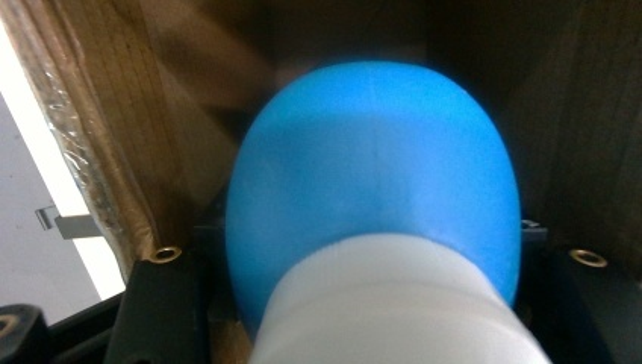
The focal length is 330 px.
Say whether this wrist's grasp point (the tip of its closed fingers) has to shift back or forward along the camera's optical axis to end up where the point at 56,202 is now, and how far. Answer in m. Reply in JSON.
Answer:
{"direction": "forward", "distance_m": 0.156}

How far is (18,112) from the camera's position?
0.242 metres

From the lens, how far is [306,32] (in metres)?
0.186

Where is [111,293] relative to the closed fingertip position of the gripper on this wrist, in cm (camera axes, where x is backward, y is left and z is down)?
(-19.2, 20.7, 9.7)

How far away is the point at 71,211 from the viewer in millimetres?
272

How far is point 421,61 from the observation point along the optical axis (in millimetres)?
184

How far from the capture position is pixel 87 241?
285mm

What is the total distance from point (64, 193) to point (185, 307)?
0.275 meters

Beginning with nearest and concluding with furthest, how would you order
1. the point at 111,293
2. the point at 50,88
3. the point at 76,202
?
the point at 50,88
the point at 76,202
the point at 111,293

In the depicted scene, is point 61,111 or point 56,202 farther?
point 56,202

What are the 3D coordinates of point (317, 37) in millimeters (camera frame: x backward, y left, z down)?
(-187, 2, -83)

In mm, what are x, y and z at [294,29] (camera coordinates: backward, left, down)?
(-186, 15, -87)

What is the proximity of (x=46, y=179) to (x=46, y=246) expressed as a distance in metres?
1.100

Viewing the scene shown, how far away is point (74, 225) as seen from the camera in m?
0.276

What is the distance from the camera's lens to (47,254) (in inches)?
43.15

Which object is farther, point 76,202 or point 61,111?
point 76,202

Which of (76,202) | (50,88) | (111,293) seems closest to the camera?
(50,88)

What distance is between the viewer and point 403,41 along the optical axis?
18.5cm

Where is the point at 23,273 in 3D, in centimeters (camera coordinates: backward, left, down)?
(-113.5, 103.5, 31.7)

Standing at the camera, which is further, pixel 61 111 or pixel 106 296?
pixel 106 296

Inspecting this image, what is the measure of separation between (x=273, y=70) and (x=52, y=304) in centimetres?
146.2

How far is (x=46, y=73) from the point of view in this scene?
4.2 centimetres

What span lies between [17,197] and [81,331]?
131.0 centimetres

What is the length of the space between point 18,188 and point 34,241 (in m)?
0.193

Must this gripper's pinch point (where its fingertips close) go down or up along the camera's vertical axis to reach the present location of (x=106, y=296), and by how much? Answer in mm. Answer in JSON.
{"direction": "down", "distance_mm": 100}

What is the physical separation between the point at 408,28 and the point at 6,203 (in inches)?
53.26

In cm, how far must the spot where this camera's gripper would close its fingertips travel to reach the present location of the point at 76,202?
26.2
